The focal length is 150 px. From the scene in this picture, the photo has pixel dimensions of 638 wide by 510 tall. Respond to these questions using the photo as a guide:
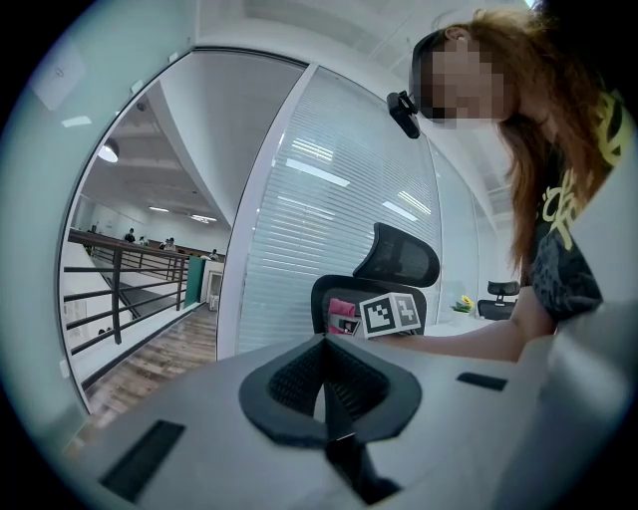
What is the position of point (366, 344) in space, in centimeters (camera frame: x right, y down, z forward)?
(3.0, 5.9, 9.0)

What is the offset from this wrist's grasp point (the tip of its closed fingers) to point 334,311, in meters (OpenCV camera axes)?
(0.025, 0.085, 0.256)

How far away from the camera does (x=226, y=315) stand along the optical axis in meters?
0.365

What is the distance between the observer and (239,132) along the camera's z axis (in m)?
1.866

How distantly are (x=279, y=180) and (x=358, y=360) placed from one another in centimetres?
52.8

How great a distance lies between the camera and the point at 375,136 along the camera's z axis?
2.326 ft

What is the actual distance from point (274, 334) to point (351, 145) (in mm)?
847

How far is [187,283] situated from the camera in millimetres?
2111

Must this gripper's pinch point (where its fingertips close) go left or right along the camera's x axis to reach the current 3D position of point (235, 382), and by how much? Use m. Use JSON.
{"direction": "left", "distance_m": 0.046}

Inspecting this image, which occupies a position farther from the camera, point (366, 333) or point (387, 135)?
point (387, 135)

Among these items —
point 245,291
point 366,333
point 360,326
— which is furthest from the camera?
point 245,291

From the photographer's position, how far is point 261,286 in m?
0.416

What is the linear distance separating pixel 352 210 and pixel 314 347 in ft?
1.838

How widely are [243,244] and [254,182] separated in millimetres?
200

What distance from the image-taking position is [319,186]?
0.528m

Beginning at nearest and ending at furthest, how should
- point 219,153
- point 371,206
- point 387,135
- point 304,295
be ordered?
point 304,295 → point 371,206 → point 387,135 → point 219,153

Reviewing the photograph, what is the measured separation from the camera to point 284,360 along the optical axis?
0.236 feet

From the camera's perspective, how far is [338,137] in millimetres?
595

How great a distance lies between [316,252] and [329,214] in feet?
0.494

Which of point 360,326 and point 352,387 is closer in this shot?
point 352,387

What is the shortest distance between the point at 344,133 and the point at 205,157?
2.301m

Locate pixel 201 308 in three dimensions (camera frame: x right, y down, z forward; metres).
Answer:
(-2.519, 1.093, 2.591)

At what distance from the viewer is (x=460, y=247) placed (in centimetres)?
100.9

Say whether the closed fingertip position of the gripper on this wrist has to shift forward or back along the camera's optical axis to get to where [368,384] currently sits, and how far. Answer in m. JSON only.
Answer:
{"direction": "back", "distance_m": 0.048}

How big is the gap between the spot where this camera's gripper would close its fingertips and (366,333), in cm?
16.8

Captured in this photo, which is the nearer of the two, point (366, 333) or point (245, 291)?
point (366, 333)

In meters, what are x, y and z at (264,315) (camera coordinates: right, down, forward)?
(-0.167, 0.173, 0.410)
